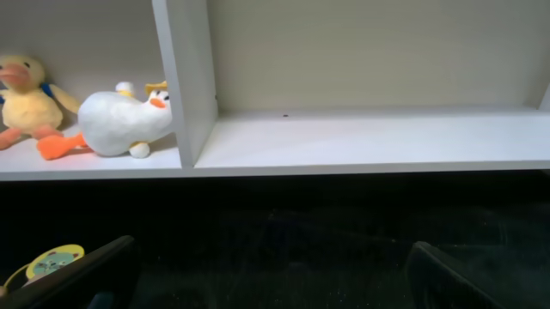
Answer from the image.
- To grab the white duck at [123, 123] from the side while staying clear of the yellow plush duck at [31, 112], approach from its left or right side, camera's view?
- right
- From the camera's view, which side of the yellow plush duck at [31, 112] faces away from the white duck at [123, 123], right or left, so a sideways reach there won't hit the white duck at [123, 123]?
- left
